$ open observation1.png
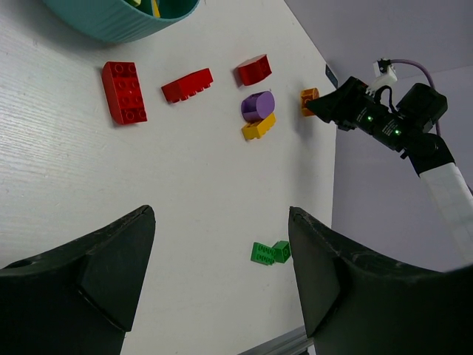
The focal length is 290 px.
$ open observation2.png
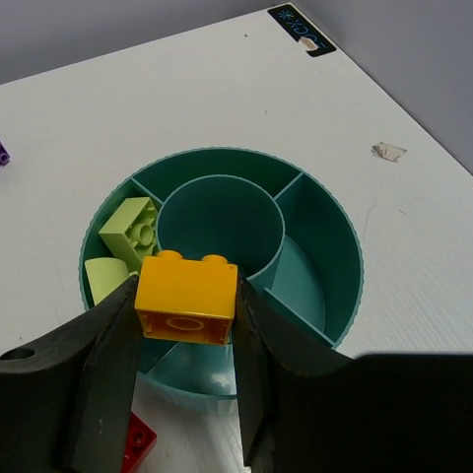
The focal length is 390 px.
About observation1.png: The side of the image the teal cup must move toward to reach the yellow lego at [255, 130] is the right.
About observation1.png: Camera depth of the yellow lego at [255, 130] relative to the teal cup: farther.
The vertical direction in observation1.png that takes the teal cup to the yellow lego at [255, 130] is down.
